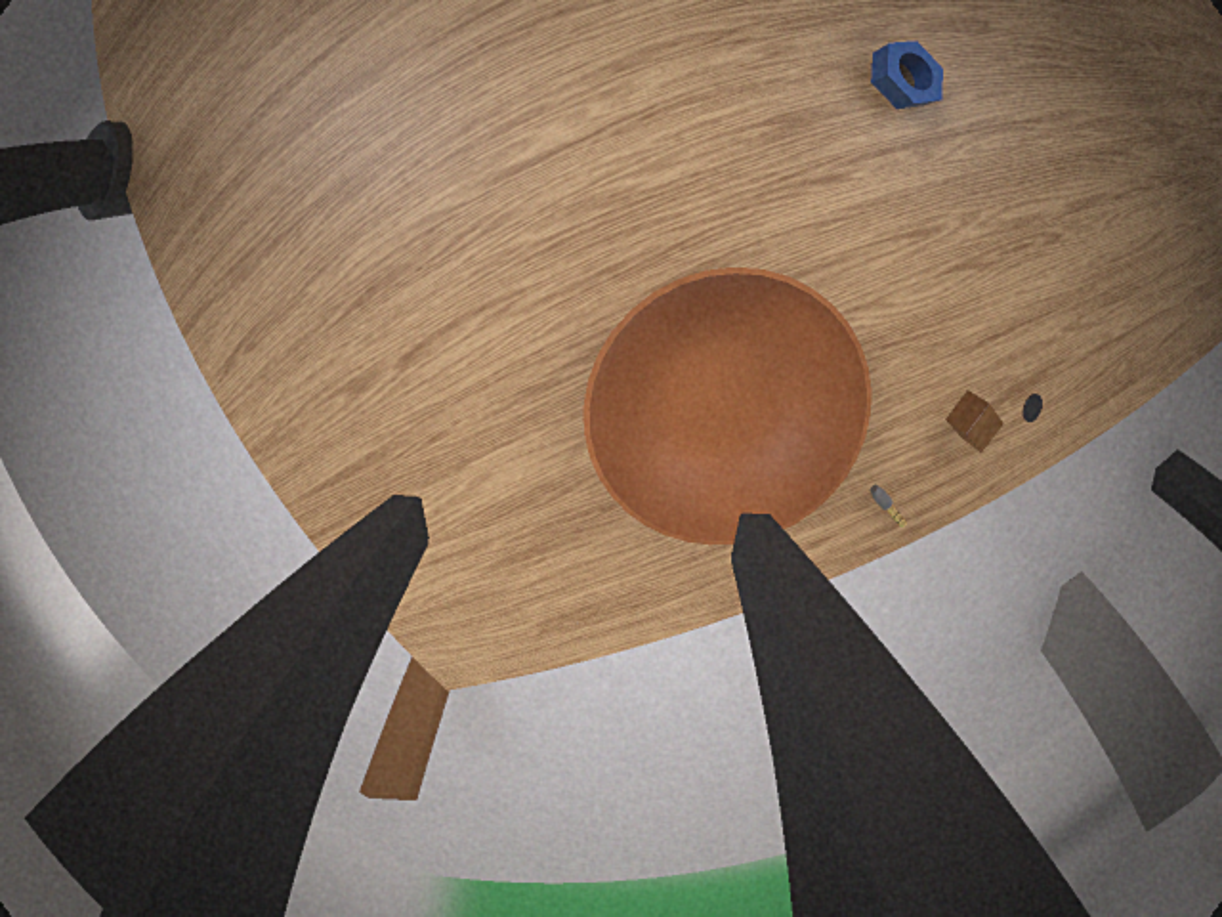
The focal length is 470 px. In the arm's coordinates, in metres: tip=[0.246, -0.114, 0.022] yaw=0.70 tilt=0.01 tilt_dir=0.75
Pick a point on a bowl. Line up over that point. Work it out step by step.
Bowl: pixel (726, 404)
Going straight down, the gripper lands at: (598, 385)
Error right in the picture ≈ 0.075 m
Error up in the picture ≈ -0.018 m
Picture right, in the arm's axes = (cos(yaw), sin(yaw)) = (cos(0.70), sin(0.70)) = (0.765, 0.644)
Picture up, in the arm's axes = (-sin(yaw), cos(yaw)) = (-0.644, 0.765)
Move = error right × picture right + error up × picture up = 0.075 × (0.765, 0.644) + (-0.018) × (-0.644, 0.765) = (0.069, 0.035) m
Target = tip + move = (0.246, -0.114) + (0.069, 0.035) = (0.315, -0.079) m
Length of the move = √(0.069² + 0.035²) = 0.077 m
Lined up before moving (within 0.02 m)? 0.077 ≥ 0.02, so no
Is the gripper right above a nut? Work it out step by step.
Nut: pixel (917, 67)
Going straight down, the gripper lands at: (598, 385)
Error right in the picture ≈ 0.177 m
Error up in the picture ≈ 0.208 m
Picture right, in the arm's axes = (cos(yaw), sin(yaw)) = (cos(0.70), sin(0.70)) = (0.765, 0.644)
Picture up, in the arm's axes = (-sin(yaw), cos(yaw)) = (-0.644, 0.765)
Move = error right × picture right + error up × picture up = 0.177 × (0.765, 0.644) + 0.208 × (-0.644, 0.765) = (0.001, 0.273) m
Target = tip + move = (0.246, -0.114) + (0.001, 0.273) = (0.247, 0.159) m
Length of the move = √(0.001² + 0.273²) = 0.273 m
Lined up (within 0.02 m)? 0.273 ≥ 0.02, so no
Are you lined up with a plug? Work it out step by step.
Plug: pixel (886, 505)
Going straight down, the gripper lands at: (598, 385)
Error right in the picture ≈ 0.205 m
Error up in the picture ≈ -0.083 m
Picture right, in the arm's axes = (cos(yaw), sin(yaw)) = (cos(0.70), sin(0.70)) = (0.765, 0.644)
Picture up, in the arm's axes = (-sin(yaw), cos(yaw)) = (-0.644, 0.765)
Move = error right × picture right + error up × picture up = 0.205 × (0.765, 0.644) + (-0.083) × (-0.644, 0.765) = (0.210, 0.069) m
Target = tip + move = (0.246, -0.114) + (0.210, 0.069) = (0.456, -0.045) m
Length of the move = √(0.210² + 0.069²) = 0.221 m
Lined up (within 0.02 m)? 0.221 ≥ 0.02, so no
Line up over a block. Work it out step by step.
Block: pixel (974, 421)
Going straight down, the gripper lands at: (598, 385)
Error right in the picture ≈ 0.248 m
Error up in the picture ≈ -0.008 m
Picture right, in the arm's axes = (cos(yaw), sin(yaw)) = (cos(0.70), sin(0.70)) = (0.765, 0.644)
Picture up, in the arm's axes = (-sin(yaw), cos(yaw)) = (-0.644, 0.765)
Move = error right × picture right + error up × picture up = 0.248 × (0.765, 0.644) + (-0.008) × (-0.644, 0.765) = (0.195, 0.154) m
Target = tip + move = (0.246, -0.114) + (0.195, 0.154) = (0.441, 0.040) m
Length of the move = √(0.195² + 0.154²) = 0.248 m
Lined up before moving (within 0.02 m)? 0.248 ≥ 0.02, so no
